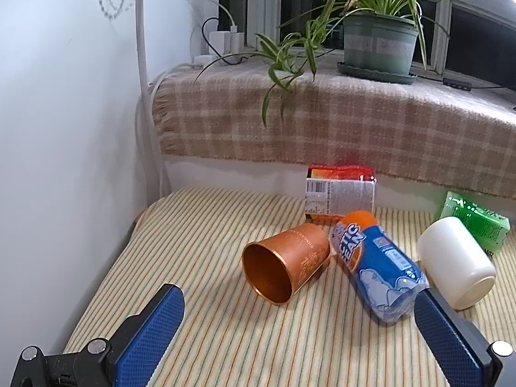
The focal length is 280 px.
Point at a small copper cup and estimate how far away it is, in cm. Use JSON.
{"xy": [299, 251], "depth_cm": 28.2}
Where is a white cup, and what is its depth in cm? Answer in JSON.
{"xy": [459, 269], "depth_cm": 25.9}
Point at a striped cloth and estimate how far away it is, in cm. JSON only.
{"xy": [249, 371], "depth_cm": 22.8}
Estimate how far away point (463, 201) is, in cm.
36.5
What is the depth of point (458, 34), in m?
0.821
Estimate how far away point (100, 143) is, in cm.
32.2
